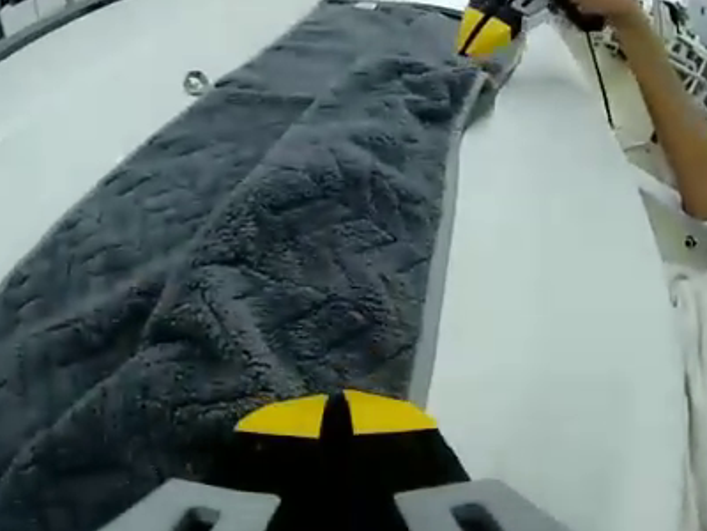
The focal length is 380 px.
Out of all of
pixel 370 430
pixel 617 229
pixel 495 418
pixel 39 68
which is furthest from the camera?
pixel 39 68

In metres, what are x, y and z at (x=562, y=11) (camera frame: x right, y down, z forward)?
(0.223, -0.251, 0.272)

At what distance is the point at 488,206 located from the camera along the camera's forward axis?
202 millimetres

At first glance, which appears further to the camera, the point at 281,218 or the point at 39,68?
the point at 39,68

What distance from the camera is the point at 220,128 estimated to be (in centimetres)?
23.3

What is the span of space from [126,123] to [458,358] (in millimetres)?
294

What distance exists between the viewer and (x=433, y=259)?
6.64 inches

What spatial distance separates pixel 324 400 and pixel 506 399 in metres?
0.078

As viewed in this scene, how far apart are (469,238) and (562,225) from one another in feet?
0.216

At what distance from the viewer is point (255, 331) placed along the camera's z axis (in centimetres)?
14.0

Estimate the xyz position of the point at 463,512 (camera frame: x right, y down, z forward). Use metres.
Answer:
(0.021, 0.047, 0.057)

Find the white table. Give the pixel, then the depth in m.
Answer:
(554, 284), 0.170 m

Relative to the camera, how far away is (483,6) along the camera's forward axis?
0.890 feet

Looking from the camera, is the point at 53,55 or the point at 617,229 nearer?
the point at 617,229

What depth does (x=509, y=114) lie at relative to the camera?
0.278 m

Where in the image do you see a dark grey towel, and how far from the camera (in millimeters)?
(271, 230), 168 millimeters

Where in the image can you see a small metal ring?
(195, 82)

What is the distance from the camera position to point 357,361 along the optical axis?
134 mm

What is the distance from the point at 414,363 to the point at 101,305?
0.135 meters

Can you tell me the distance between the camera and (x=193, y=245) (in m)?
0.164
